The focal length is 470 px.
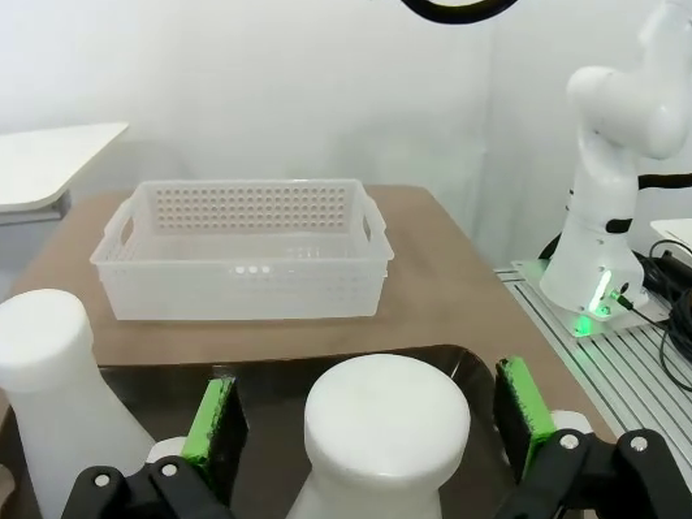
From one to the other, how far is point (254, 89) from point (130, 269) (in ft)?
3.418

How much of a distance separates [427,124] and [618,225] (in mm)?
873

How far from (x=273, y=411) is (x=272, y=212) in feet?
1.051

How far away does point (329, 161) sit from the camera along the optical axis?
147.4cm

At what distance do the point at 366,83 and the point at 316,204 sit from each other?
882mm

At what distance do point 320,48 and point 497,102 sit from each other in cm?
67.0

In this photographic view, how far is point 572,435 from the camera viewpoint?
0.095 metres

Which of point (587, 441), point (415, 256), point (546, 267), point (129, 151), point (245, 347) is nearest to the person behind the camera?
point (587, 441)

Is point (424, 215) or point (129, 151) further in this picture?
point (129, 151)

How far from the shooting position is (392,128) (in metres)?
1.454

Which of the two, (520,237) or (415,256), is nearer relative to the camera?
(415,256)

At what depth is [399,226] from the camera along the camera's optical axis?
65.7 cm

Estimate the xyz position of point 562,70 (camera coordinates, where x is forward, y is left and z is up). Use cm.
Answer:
(134.9, -71.0, 61.2)

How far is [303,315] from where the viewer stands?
0.462 meters

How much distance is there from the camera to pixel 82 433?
0.162 metres

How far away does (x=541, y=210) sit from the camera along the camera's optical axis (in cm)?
152.5

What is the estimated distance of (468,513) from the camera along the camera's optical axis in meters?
0.280

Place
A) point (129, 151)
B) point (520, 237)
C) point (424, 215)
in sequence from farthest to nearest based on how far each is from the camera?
1. point (520, 237)
2. point (129, 151)
3. point (424, 215)

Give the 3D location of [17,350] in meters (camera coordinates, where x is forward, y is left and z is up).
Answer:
(0.141, 0.119, -0.034)

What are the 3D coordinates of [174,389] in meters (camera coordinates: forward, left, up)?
(0.351, 0.136, -0.104)

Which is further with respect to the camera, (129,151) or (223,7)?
(129,151)

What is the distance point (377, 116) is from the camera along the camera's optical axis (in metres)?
1.426

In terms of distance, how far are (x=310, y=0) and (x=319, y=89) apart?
0.269m
